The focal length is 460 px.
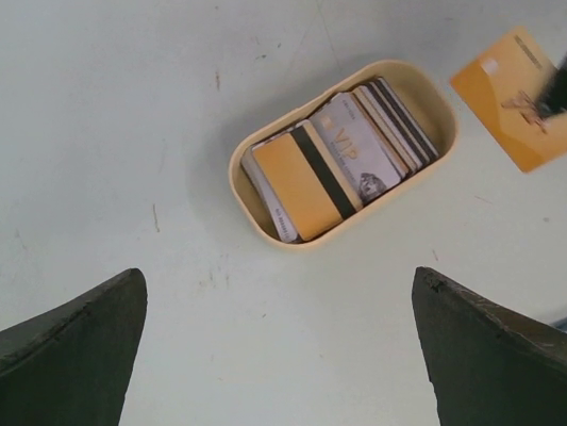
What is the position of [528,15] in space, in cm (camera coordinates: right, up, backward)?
(23.9, 19.3, -44.8)

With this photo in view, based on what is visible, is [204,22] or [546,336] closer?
[546,336]

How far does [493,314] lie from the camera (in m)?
0.099

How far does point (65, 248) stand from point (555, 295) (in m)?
0.415

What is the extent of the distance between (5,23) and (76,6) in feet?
0.226

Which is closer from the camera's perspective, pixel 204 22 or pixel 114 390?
pixel 114 390

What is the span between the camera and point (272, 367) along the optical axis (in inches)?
14.28

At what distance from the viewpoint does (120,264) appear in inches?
15.08

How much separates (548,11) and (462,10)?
8.5 centimetres

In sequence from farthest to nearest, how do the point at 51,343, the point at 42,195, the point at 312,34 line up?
1. the point at 312,34
2. the point at 42,195
3. the point at 51,343

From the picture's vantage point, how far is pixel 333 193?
0.362m

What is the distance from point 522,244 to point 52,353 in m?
0.392

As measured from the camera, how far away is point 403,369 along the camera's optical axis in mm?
363

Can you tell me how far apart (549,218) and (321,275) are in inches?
8.08

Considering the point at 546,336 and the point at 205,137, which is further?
the point at 205,137

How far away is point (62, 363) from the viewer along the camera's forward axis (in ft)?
0.300

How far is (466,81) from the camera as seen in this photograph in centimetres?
30.0

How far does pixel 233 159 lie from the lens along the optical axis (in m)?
0.362

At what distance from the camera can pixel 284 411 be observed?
1.163 ft

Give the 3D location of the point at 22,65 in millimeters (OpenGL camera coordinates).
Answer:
(-246, 139, -431)

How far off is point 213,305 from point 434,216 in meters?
0.203

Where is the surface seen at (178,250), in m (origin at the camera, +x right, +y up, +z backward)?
(-0.089, -0.032, -0.386)

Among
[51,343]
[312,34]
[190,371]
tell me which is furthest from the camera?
[312,34]
